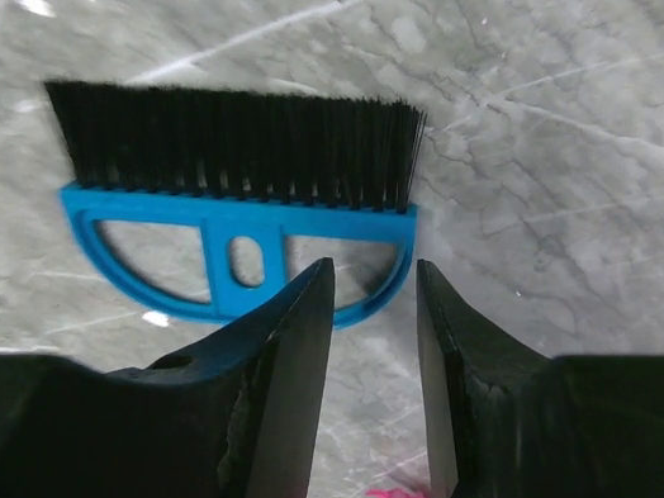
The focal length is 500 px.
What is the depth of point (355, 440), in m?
0.21
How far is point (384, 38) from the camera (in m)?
0.13
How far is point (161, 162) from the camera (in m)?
0.15
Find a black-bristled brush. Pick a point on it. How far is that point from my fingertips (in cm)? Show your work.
Where the fingertips would meet: at (373, 272), depth ≈ 14.9 cm
Black-bristled brush: at (268, 169), depth ≈ 14.7 cm
Ahead = object depth - fingertip depth = 14.7 - 14.9 = -0.2 cm
Right of the fingertips ≈ -3.1 cm
Down from the fingertips ≈ -3.1 cm
Total distance = √(ahead² + right² + down²) = √((-0.2)² + (-3.1)² + (-3.1)²) = 4.4 cm
